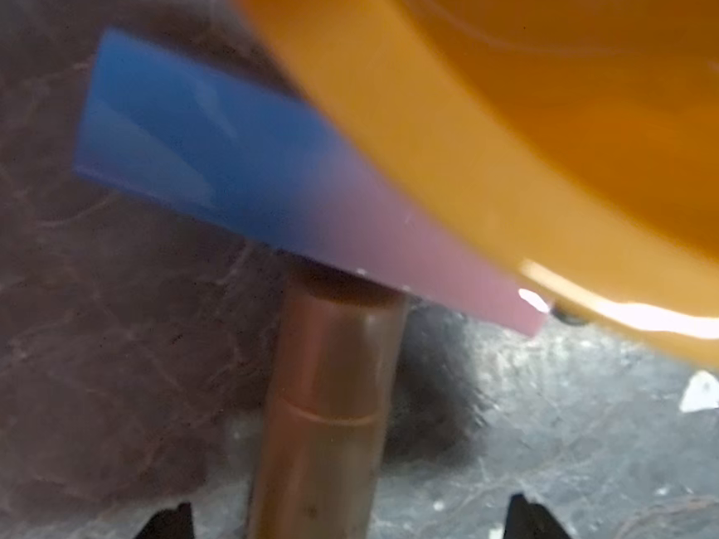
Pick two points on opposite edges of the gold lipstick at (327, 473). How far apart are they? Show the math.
Actual span ≈ 1.9 cm
Opposite edges: (259, 462), (376, 482)
Apparent span = √((376 − 259)² + (482 − 462)²) = 119 px
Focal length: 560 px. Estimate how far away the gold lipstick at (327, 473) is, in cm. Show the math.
Distance from the camera = focal length × actual span ÷ apparent span = 560 × 1.9 ÷ 119 = 8.9 cm
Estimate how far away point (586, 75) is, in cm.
8.6
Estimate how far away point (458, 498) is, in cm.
11.2
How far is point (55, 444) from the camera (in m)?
0.10
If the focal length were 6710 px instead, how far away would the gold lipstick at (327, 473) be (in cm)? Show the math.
Distance from the camera = focal length × actual span ÷ apparent span = 6710 × 1.9 ÷ 119 = 107.1 cm
